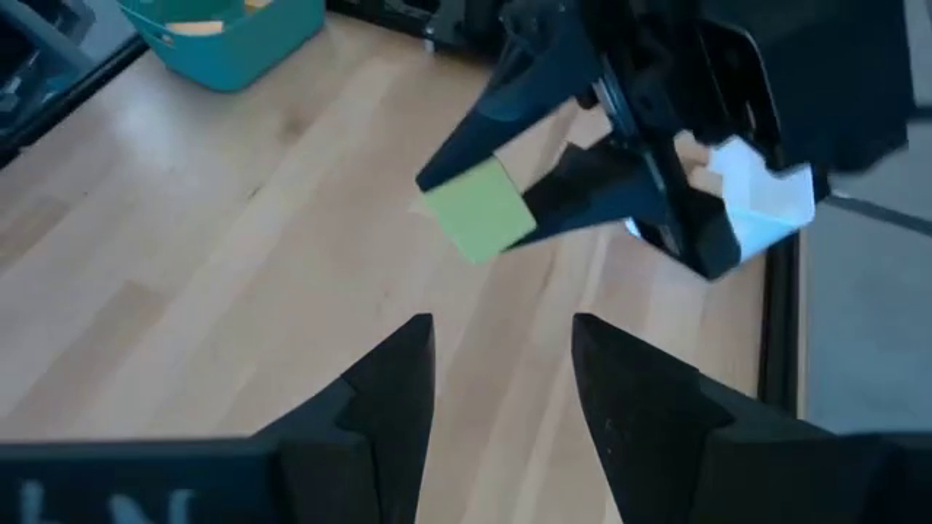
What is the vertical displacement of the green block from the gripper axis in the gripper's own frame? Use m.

up by 0.009 m

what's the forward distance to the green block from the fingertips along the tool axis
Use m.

0.075 m

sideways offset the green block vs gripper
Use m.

left by 0.003 m

